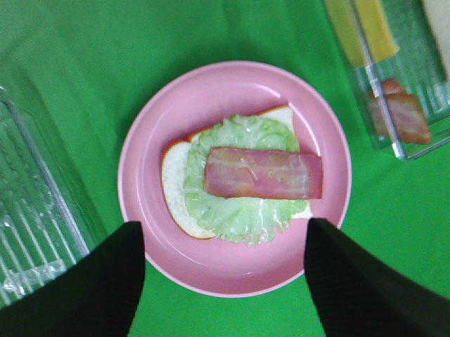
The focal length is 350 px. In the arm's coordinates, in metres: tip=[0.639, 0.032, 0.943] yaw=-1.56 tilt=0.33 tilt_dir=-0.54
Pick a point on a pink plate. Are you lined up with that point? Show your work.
Pink plate: at (214, 267)
Spot straight below the gripper: (181, 170)
Gap right in the image ≈ 0.034 m
Gap up in the image ≈ -0.095 m
Image right, in the arm's axes = (cos(yaw), sin(yaw)) = (cos(-1.56), sin(-1.56)) = (0.011, -1.000)
Image up, in the arm's axes = (-sin(yaw), cos(yaw)) = (1.000, 0.011)
Move = gap right × image right + gap up × image up = 0.034 × (0.011, -1.000) + (-0.095) × (1.000, 0.011) = (-0.095, -0.035) m
Goal = tip + move = (0.639, 0.032) + (-0.095, -0.035) = (0.544, -0.003) m
Distance to move = √((-0.095)² + (-0.035)²) = 0.101 m
Lined up (within 0.02 m)? 0.101 ≥ 0.02, so no
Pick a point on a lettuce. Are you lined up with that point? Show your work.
Lettuce: at (249, 220)
Spot straight below the gripper: (181, 170)
Gap right in the image ≈ 0.062 m
Gap up in the image ≈ -0.047 m
Image right, in the arm's axes = (cos(yaw), sin(yaw)) = (cos(-1.56), sin(-1.56)) = (0.011, -1.000)
Image up, in the arm's axes = (-sin(yaw), cos(yaw)) = (1.000, 0.011)
Move = gap right × image right + gap up × image up = 0.062 × (0.011, -1.000) + (-0.047) × (1.000, 0.011) = (-0.046, -0.063) m
Goal = tip + move = (0.639, 0.032) + (-0.046, -0.063) = (0.593, -0.031) m
Distance to move = √((-0.046)² + (-0.063)²) = 0.078 m
Lined up (within 0.02 m)? 0.078 ≥ 0.02, so no
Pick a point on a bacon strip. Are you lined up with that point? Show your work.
Bacon strip: at (236, 172)
Spot straight below the gripper: (181, 170)
Gap right in the image ≈ 0.048 m
Gap up in the image ≈ -0.001 m
Image right, in the arm's axes = (cos(yaw), sin(yaw)) = (cos(-1.56), sin(-1.56)) = (0.011, -1.000)
Image up, in the arm's axes = (-sin(yaw), cos(yaw)) = (1.000, 0.011)
Move = gap right × image right + gap up × image up = 0.048 × (0.011, -1.000) + (-0.001) × (1.000, 0.011) = (0.000, -0.048) m
Goal = tip + move = (0.639, 0.032) + (0.000, -0.048) = (0.639, -0.016) m
Distance to move = √(0.000² + (-0.048)²) = 0.048 m
Lined up (within 0.02 m)? 0.048 ≥ 0.02, so no
